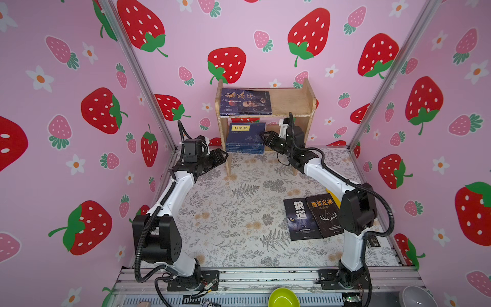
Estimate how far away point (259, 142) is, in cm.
86.0
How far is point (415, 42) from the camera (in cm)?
78.3
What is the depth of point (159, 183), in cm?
111.1
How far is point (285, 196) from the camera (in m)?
1.006
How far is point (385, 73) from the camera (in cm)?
91.3
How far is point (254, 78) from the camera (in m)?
0.936
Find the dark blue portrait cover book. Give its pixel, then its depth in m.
(233, 101), 0.787 m
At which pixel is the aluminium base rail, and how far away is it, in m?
(132, 287), 0.741 m
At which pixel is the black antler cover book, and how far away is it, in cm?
(322, 207), 94.4 cm
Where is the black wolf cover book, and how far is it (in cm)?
(302, 225), 88.6 cm
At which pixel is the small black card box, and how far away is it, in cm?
(374, 242), 83.4 cm
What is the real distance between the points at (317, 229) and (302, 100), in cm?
59.5
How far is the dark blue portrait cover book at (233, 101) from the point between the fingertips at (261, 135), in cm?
19.3
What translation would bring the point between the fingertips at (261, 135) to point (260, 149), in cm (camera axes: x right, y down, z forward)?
-0.5, 6.0, 3.0
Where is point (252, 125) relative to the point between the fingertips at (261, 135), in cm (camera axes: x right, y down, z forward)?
-4.3, -6.3, 6.8
